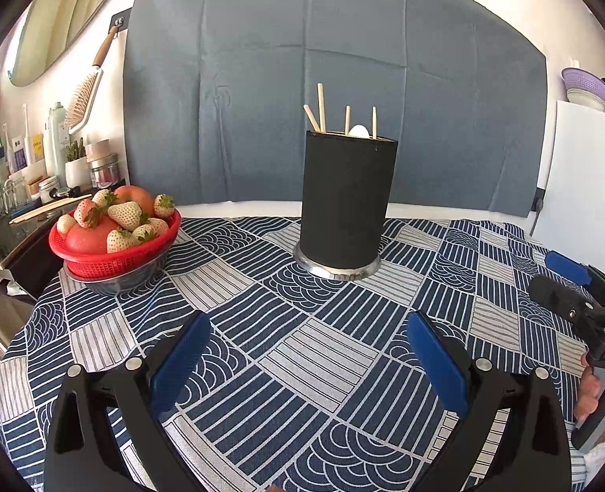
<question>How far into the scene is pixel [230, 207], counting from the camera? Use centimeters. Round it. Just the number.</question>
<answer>46</answer>
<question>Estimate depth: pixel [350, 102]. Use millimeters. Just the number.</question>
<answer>400</answer>
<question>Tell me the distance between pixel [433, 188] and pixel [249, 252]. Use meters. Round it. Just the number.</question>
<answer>0.44</answer>
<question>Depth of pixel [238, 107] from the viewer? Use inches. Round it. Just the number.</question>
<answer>15</answer>
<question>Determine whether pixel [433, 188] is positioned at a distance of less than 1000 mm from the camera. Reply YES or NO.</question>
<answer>YES</answer>
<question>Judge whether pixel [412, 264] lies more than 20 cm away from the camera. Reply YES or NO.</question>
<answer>YES</answer>
